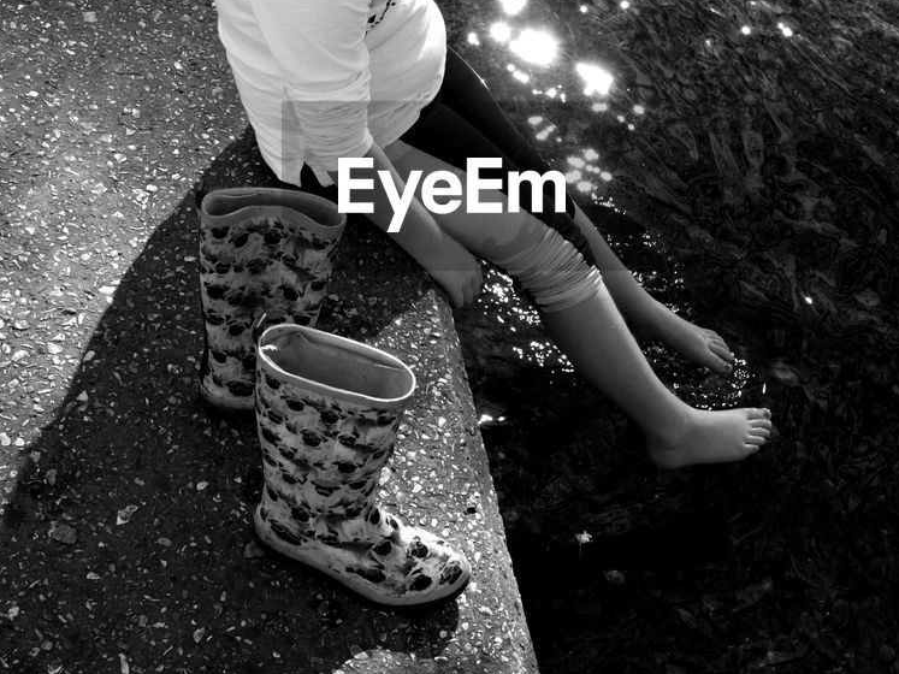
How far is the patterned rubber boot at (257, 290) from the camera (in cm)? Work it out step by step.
Edges: (251, 187), (251, 411)
True span ≈ 35.4 cm
Span in pixels = 411 - 187 = 224 px
Focal length ≈ 1290 px
Depth = focal length · true span / span in pixels = 1290 · 35.4 / 224 = 203.9 cm
